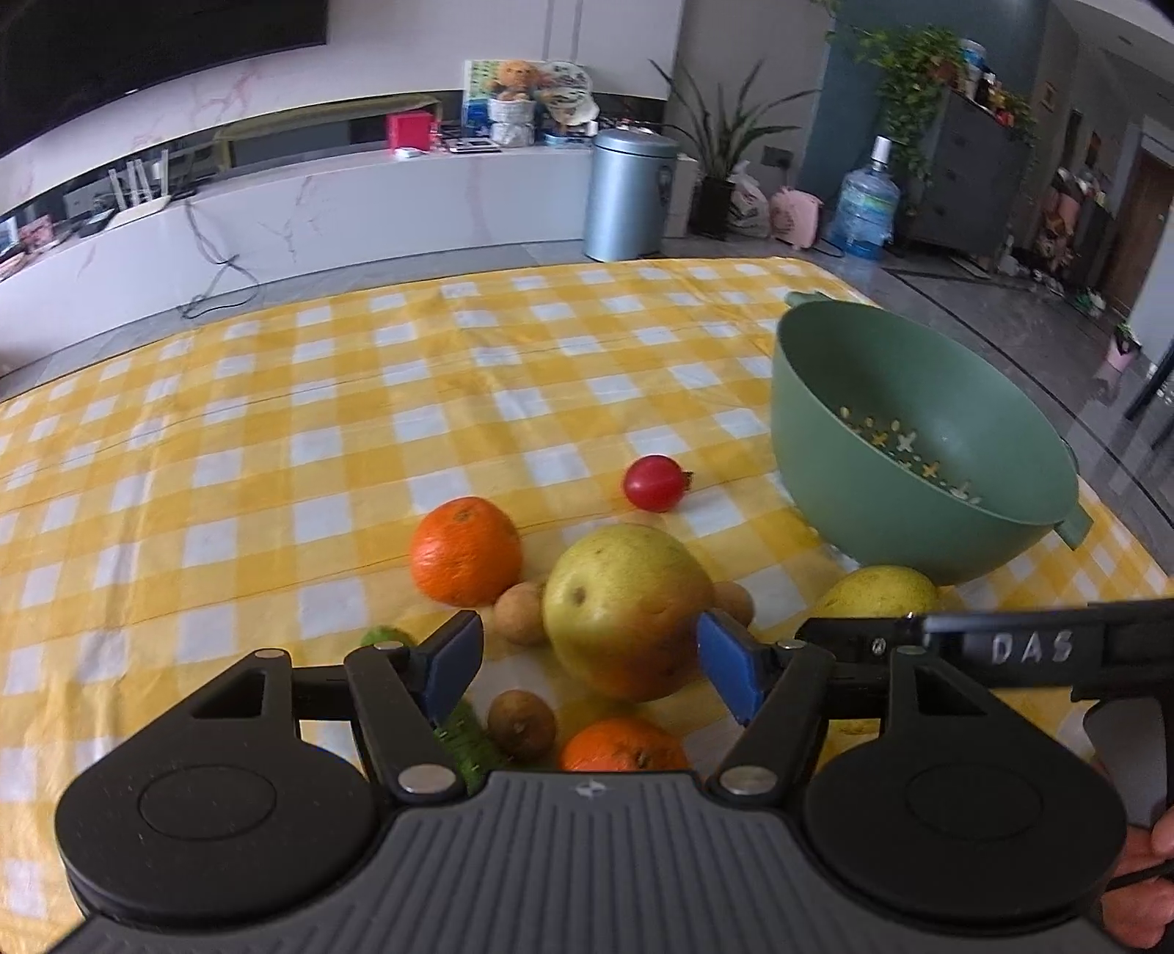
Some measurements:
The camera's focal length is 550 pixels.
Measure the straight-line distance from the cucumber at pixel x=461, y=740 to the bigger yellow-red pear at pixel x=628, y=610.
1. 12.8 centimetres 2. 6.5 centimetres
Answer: 2.
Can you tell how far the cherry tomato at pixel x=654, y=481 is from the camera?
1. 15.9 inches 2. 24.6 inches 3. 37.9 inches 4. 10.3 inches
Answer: 4.
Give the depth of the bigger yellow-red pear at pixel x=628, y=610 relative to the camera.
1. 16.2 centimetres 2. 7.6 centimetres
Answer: 1.
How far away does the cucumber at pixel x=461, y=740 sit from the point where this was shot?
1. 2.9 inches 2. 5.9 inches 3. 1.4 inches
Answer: 2.
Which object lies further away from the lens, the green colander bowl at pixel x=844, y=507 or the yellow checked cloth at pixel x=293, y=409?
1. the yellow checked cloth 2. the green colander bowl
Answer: 1.
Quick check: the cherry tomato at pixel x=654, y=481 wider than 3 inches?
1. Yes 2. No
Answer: 2.
